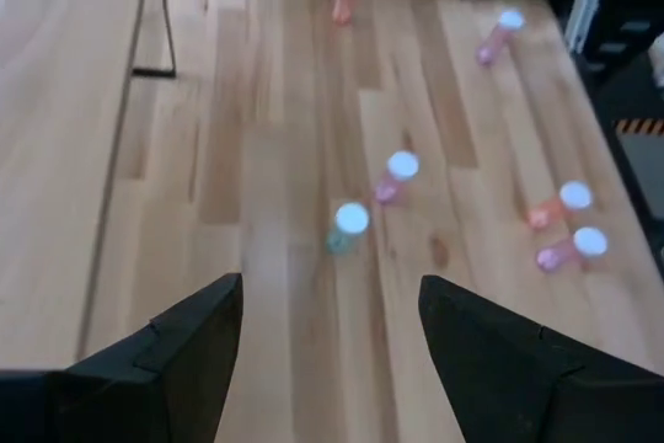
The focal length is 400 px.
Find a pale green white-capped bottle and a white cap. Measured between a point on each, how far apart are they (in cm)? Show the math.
Pale green white-capped bottle: pixel (351, 225), depth: about 32.0 cm
White cap: pixel (590, 241), depth: about 35.0 cm
Gap in the image plane: about 21.8 cm
Depth gap = 35.0 - 32.0 = 3.0 cm
Straight-line distance = sqrt(gap in the image plane^2 + depth gap^2) = sqrt(21.8^2 + 3.0^2) = 22.0 cm
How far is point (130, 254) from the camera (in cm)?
34.4
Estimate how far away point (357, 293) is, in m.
0.363
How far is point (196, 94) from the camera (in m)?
0.418
